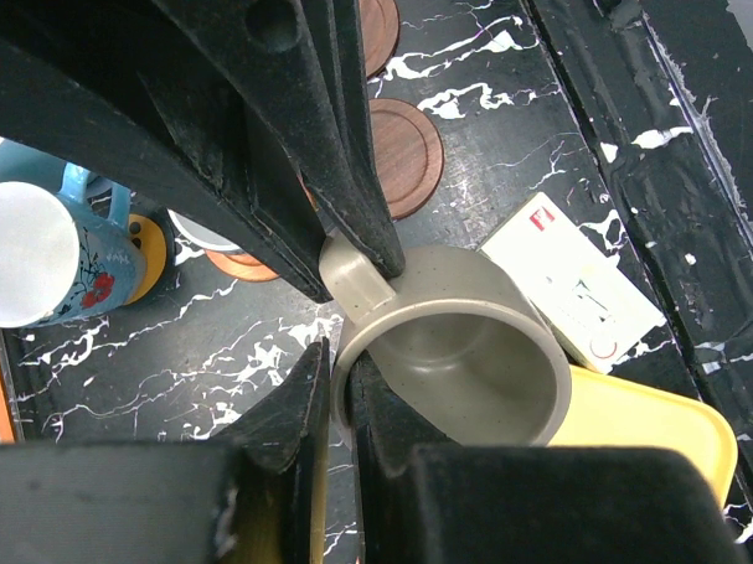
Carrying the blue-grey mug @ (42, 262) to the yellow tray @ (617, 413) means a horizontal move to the right in the frame.
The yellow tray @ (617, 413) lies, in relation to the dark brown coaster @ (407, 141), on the right side of it in the image.
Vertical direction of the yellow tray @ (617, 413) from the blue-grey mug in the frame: down
